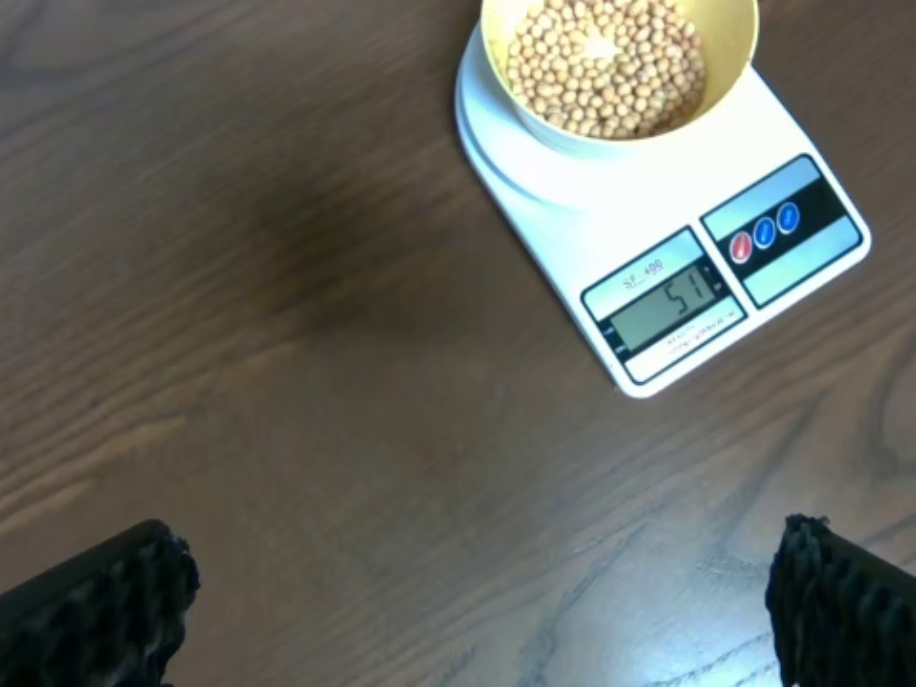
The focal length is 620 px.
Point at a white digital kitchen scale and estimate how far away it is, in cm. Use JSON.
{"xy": [686, 239], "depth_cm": 31.2}
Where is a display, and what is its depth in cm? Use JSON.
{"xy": [682, 294], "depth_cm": 31.2}
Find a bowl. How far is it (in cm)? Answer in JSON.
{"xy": [729, 39], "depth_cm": 28.1}
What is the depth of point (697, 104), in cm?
29.4
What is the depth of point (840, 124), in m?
0.34
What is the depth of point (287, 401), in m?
0.33
